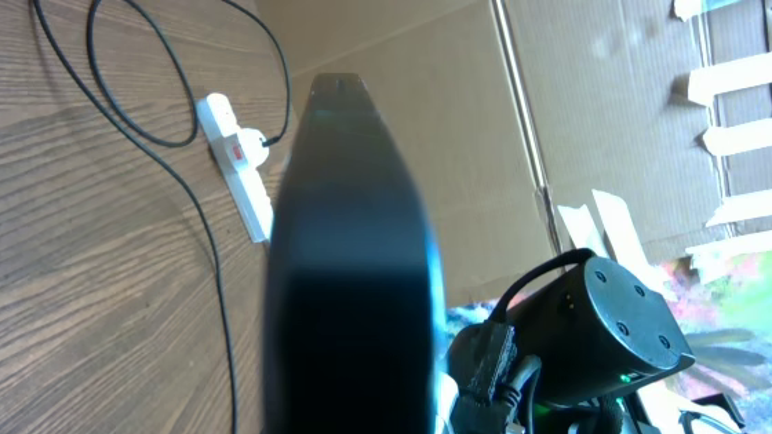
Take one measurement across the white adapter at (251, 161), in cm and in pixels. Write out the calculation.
Real span ≈ 6.4 cm
Endpoints: (223, 173), (268, 154)
Span in the image = sqrt((268 - 223)^2 + (173 - 154)^2) = 49 px
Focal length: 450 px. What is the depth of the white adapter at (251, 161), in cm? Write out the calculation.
Depth = focal length * real span / span in the image = 450 * 6.4 / 49 = 58.8 cm
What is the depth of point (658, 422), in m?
0.308
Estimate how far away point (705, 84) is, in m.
0.805
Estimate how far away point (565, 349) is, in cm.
20.7
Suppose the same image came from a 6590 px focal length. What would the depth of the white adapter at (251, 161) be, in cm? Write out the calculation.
Depth = focal length * real span / span in the image = 6590 * 6.4 / 49 = 860.7 cm
